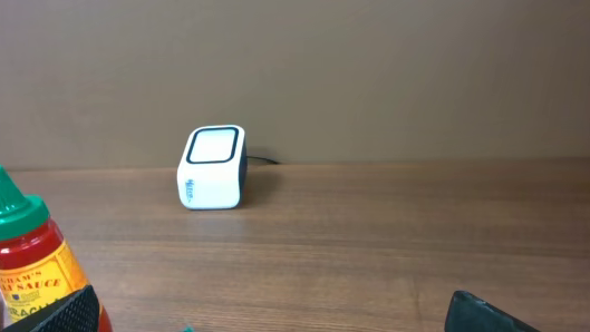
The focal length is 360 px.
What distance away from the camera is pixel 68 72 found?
1.994 feet

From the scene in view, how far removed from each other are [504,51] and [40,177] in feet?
2.680

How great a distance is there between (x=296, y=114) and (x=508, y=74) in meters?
0.317

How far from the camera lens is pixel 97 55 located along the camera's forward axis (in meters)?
0.589

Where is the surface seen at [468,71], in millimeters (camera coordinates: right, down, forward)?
(254, -138, 550)

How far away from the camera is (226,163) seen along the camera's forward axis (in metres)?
0.505

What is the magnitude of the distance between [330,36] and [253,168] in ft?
0.819

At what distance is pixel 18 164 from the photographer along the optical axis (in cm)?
70.3

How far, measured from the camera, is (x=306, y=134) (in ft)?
2.023

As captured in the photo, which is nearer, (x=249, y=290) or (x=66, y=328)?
(x=66, y=328)

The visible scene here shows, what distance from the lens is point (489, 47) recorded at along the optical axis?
53.3 cm

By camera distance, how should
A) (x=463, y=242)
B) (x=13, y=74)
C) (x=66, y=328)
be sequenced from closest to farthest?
(x=66, y=328)
(x=463, y=242)
(x=13, y=74)

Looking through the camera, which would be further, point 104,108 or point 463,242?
point 104,108

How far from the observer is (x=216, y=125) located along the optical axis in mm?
625

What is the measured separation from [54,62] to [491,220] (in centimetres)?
71.5

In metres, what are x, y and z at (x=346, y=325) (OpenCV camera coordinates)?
(0.044, 0.140, 0.315)

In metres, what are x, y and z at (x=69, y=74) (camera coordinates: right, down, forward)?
(-0.394, -0.161, 0.609)

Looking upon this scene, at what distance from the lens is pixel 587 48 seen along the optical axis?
523 mm

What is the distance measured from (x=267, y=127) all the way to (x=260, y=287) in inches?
12.50

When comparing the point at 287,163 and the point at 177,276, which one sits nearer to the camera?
the point at 177,276

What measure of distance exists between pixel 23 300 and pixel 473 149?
2.003ft

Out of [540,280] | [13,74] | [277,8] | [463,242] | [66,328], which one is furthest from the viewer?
[13,74]

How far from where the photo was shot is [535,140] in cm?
58.6
